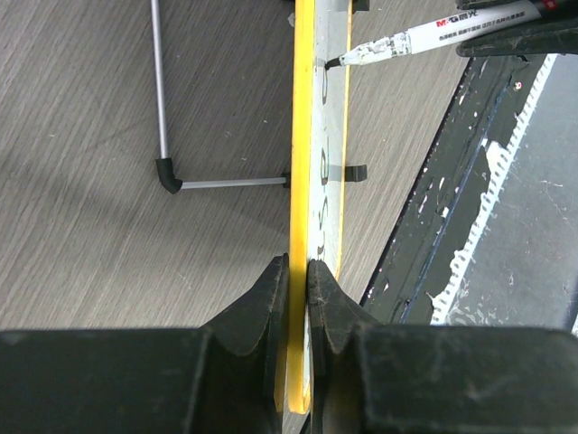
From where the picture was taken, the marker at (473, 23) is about 14.6 cm away.
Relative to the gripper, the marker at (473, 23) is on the right.
